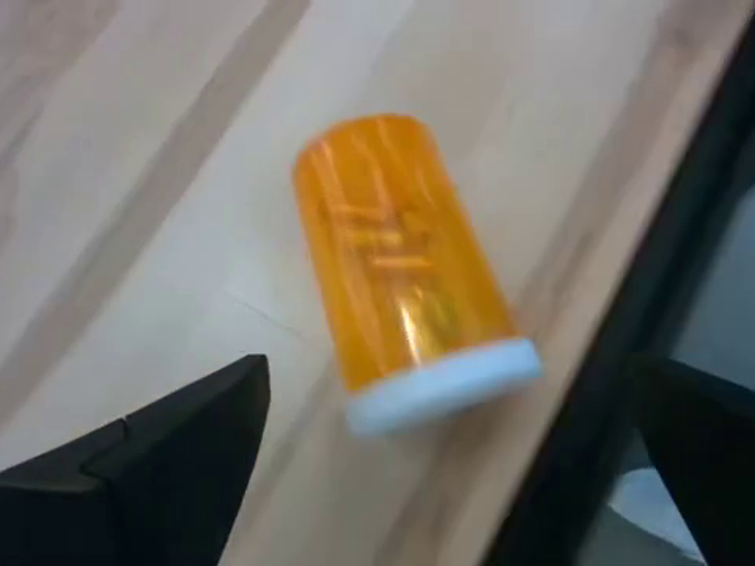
1. After a quarter turn clockwise of the image, which of the white cap at pixel x=444, y=385 or the orange medicine bottle at pixel x=405, y=268 lies closer to the right edge?
The orange medicine bottle.
2. Printing this photo line by line beginning at the top, would the white cap at pixel x=444, y=385 start printing later than the orange medicine bottle at pixel x=405, y=268?
Yes.
